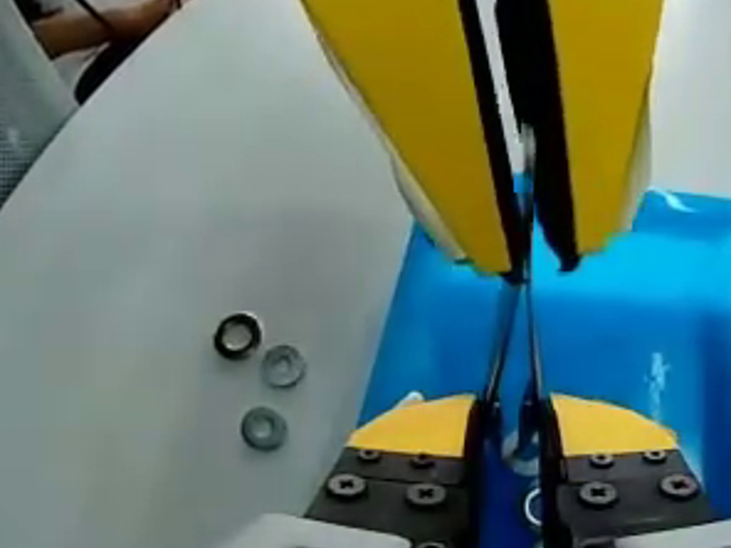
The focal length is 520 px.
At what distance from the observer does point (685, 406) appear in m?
0.146

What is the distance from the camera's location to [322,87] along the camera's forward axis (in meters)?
0.275

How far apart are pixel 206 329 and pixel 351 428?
0.069m

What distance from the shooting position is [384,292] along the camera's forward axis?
19.5 cm

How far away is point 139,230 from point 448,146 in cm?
20.9

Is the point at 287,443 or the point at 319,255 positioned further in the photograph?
the point at 319,255

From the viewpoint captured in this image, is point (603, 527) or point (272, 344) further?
point (272, 344)

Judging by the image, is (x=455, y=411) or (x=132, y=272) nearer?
(x=455, y=411)

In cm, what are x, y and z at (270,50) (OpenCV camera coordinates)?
(-6.6, -13.6, 30.7)

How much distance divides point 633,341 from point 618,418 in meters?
0.080

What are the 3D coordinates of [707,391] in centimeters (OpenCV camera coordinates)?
(11.0, 4.5, 14.6)

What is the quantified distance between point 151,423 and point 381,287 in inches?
4.05

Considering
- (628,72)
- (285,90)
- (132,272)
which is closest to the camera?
(628,72)

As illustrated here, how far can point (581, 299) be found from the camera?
17.2cm

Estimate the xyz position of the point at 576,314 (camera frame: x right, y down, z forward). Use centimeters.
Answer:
(7.2, 1.6, 17.2)

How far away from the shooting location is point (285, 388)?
17.9 cm

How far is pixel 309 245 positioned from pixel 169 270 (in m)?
0.064

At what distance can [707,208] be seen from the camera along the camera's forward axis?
0.430 feet

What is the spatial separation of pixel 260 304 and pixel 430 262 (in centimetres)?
7.8

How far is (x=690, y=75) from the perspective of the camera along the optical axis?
244 mm

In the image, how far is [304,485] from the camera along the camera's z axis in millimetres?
158

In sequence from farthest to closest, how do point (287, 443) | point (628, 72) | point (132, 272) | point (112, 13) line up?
point (112, 13) > point (132, 272) > point (287, 443) > point (628, 72)

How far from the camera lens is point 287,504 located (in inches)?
6.12
